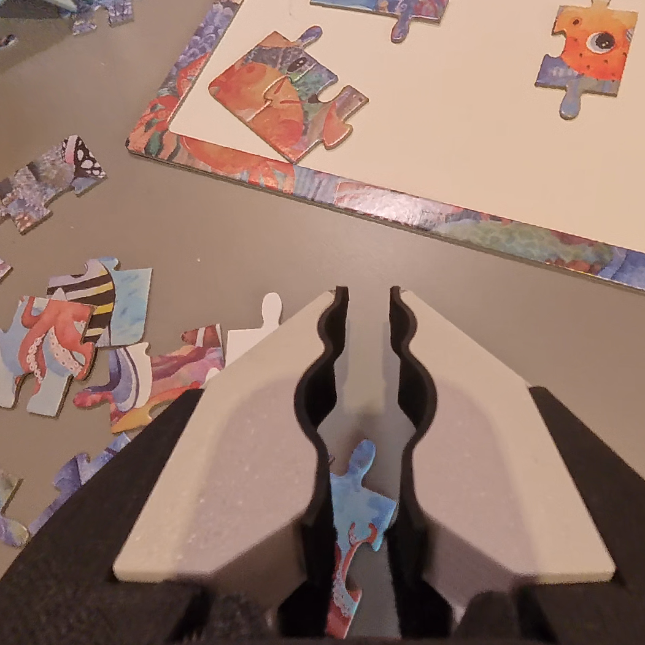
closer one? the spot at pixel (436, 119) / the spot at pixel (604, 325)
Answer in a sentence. Between the spot at pixel (436, 119) and the spot at pixel (604, 325), the one closer to the camera is the spot at pixel (604, 325).
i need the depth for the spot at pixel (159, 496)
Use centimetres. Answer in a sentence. The spot at pixel (159, 496) appears at a camera distance of 7.4 cm.
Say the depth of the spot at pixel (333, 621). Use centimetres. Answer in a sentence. Relative to the camera, the spot at pixel (333, 621) sits at a depth of 15.5 cm.
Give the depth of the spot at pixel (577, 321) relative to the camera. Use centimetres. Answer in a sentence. Measured from the camera, the spot at pixel (577, 321) is 17.2 cm away.
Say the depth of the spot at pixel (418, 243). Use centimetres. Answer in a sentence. Measured from the camera, the spot at pixel (418, 243) is 19.8 cm away.
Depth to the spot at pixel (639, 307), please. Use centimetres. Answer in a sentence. The spot at pixel (639, 307) has a depth from the camera of 16.9 cm.
